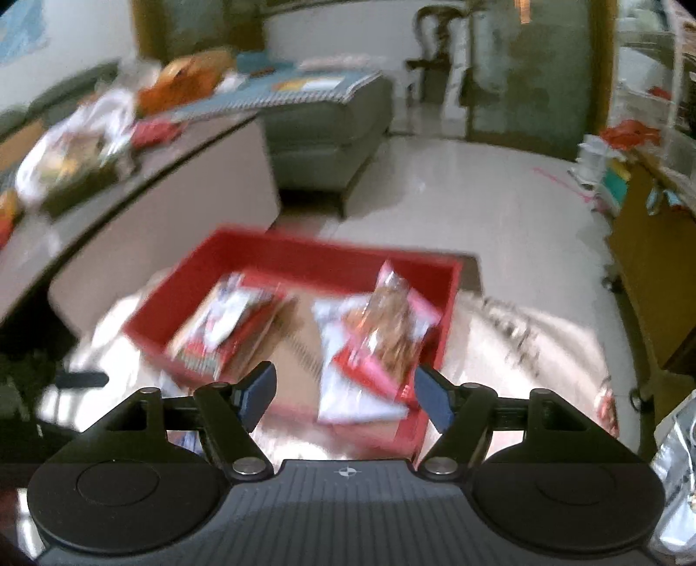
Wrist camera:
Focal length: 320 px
As far as I can tell, pixel (x=361, y=275) is 34 centimetres from the camera.
Comparing pixel (x=420, y=311) with pixel (x=117, y=198), the nearer to the camera is pixel (x=420, y=311).
The camera depth at pixel (x=214, y=170) is 56 centimetres.
The z-distance from the camera to pixel (x=475, y=119) is 147 centimetres.
When pixel (x=539, y=125) and pixel (x=358, y=127) are compared by distance to the camera, the closer is pixel (x=358, y=127).
The distance from pixel (x=361, y=275) to pixel (x=358, y=127) is 63 centimetres.
